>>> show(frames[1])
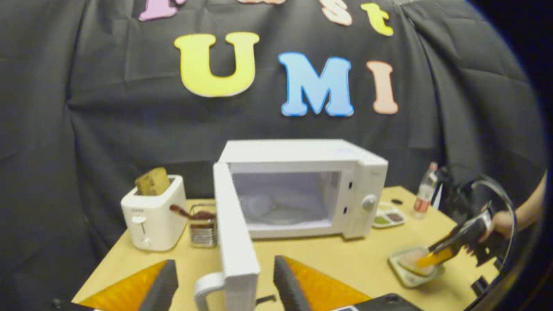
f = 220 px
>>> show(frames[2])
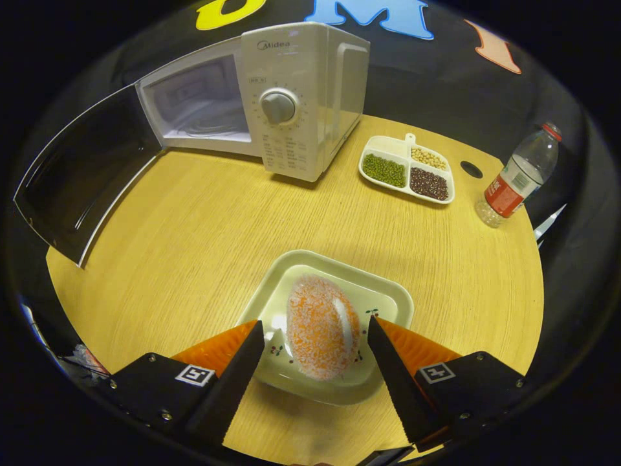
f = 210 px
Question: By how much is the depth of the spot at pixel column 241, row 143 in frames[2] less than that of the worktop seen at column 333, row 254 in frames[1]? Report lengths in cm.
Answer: 25.1 centimetres

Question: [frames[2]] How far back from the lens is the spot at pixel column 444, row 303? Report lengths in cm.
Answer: 17.9 centimetres

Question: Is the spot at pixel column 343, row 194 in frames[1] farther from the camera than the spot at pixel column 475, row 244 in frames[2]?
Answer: yes

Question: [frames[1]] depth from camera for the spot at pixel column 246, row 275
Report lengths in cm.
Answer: 14.9 centimetres

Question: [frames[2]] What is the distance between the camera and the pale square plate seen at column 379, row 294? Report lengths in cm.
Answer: 19.2 centimetres

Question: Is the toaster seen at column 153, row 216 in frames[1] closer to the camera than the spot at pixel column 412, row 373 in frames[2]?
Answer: no

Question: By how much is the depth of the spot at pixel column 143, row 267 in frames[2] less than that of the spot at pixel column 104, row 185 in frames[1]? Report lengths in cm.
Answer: 46.1 centimetres

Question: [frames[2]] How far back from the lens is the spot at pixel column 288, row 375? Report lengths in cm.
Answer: 14.5 centimetres

